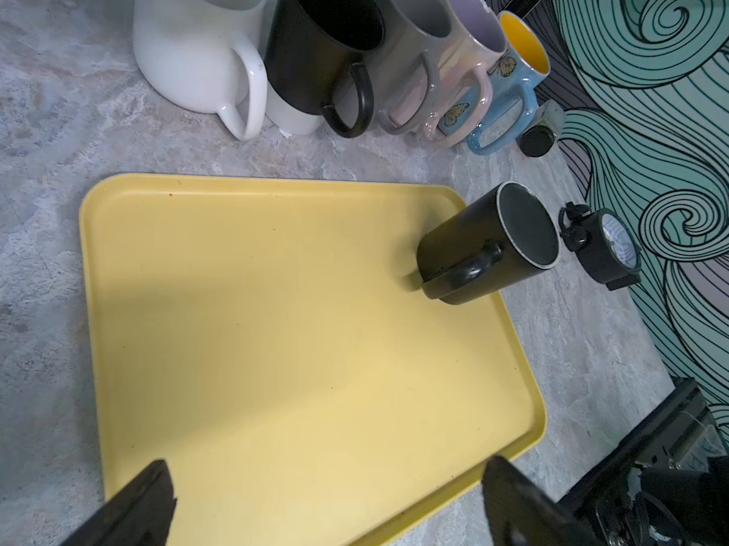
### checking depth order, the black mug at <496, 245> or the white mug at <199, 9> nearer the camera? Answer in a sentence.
Weighing the black mug at <496, 245> against the white mug at <199, 9> for camera distance, the nearer is the white mug.

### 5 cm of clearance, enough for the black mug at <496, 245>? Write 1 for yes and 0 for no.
0

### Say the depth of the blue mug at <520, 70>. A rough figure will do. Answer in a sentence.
Measured from the camera, the blue mug at <520, 70> is 37 cm away.

